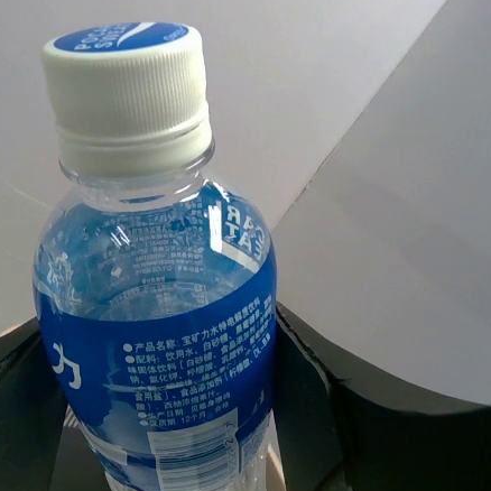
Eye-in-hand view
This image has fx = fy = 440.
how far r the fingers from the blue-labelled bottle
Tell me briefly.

Distance from the fingertips to the blue-labelled bottle: 2.5 inches.

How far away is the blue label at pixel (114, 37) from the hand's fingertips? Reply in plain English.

Straight-line range from the fingertips to the blue label at pixel (114, 37): 3.5 inches.

